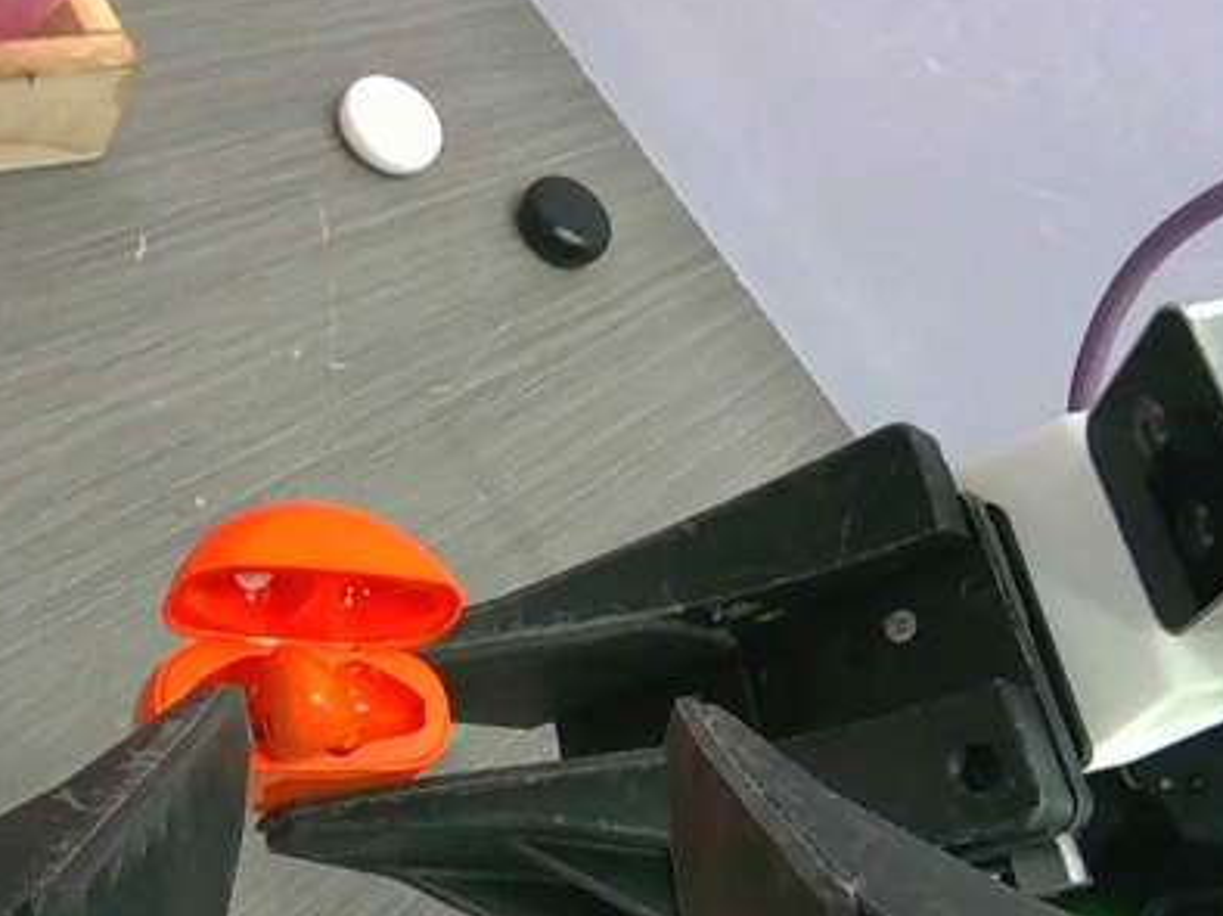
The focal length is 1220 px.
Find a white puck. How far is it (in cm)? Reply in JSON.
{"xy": [389, 122], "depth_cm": 55.8}
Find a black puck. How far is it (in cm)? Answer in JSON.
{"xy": [563, 218], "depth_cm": 59.2}
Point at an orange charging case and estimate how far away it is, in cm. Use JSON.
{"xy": [305, 603], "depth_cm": 18.6}
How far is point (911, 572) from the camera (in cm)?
20.9
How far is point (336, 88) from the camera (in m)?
0.576
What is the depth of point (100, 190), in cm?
47.8
